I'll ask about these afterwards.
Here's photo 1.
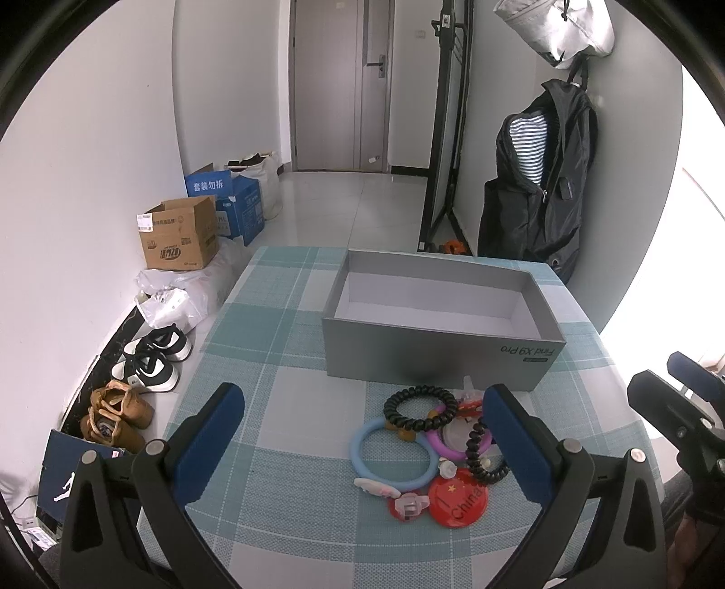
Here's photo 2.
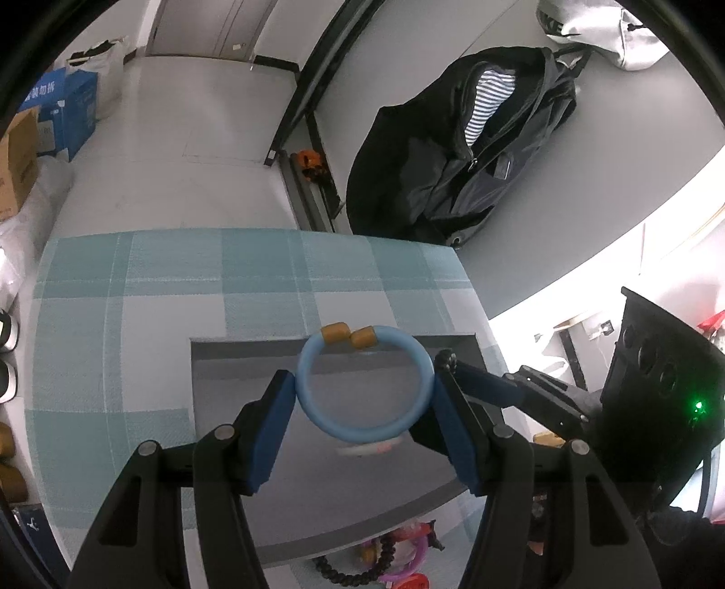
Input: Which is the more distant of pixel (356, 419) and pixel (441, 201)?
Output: pixel (441, 201)
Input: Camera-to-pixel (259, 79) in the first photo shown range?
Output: 1.357 m
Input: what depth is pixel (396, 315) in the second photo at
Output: 0.245 m
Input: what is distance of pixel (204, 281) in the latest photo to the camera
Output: 0.170 m
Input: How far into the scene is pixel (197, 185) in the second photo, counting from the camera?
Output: 0.679 m
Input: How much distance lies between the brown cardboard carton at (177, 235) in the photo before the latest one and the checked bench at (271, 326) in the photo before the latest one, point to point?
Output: 0.749 m
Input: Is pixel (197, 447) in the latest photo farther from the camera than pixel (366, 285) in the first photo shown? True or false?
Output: false
